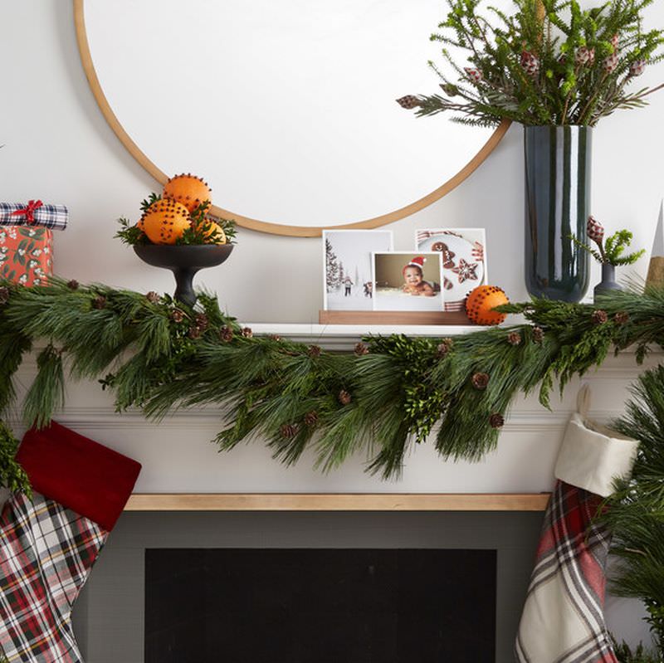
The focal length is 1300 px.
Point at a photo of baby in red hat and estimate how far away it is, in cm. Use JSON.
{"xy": [407, 281], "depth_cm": 239.8}
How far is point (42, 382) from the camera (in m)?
2.254
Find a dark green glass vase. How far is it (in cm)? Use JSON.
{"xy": [557, 211], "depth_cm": 238.5}
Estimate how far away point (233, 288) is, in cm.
250.7
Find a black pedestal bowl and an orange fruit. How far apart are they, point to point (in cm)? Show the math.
Black pedestal bowl: pixel (183, 263), depth ≈ 228.6 cm
Orange fruit: pixel (165, 221), depth ≈ 225.9 cm
Offset in the image plane ≈ 7.6 cm
Depth offset = 228.6 − 225.9 = 2.7 cm
Distance = √(offset in the image plane² + depth offset²) = √(7.6² + 2.7²) = 8.1 cm
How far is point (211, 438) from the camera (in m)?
2.337
